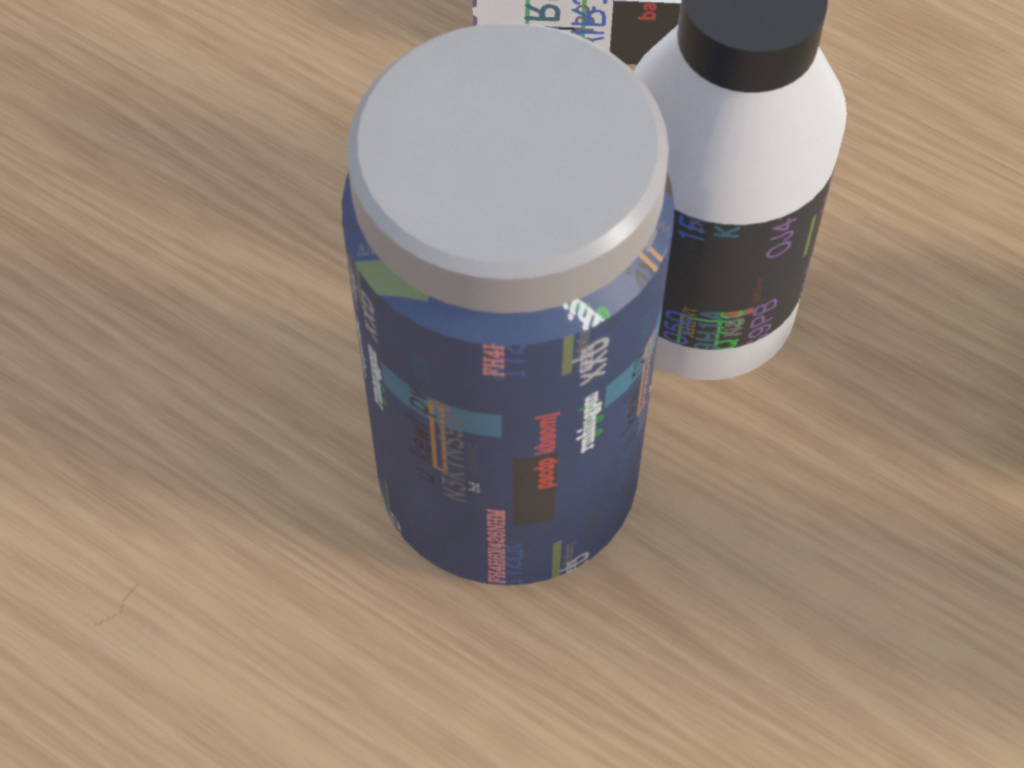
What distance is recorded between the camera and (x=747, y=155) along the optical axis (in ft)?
1.236

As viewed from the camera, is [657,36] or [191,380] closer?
[191,380]

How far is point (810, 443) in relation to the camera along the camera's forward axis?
0.442 m

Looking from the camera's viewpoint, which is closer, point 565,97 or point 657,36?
point 565,97

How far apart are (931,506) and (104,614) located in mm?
201

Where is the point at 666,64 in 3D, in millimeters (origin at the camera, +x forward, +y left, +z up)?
(380, -33, 69)

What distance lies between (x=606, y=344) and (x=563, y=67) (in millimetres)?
52

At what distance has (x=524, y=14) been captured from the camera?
486 millimetres

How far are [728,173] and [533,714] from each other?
13.1 cm

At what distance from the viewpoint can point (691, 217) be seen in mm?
393

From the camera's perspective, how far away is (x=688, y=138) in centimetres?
37.9

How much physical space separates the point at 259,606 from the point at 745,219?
14.6cm

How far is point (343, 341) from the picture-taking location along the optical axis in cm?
45.7

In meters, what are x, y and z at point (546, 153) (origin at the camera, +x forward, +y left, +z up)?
(0.319, -0.006, 0.042)

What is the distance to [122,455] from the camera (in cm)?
44.0

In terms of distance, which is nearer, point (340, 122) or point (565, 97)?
point (565, 97)

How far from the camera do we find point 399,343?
13.23 inches
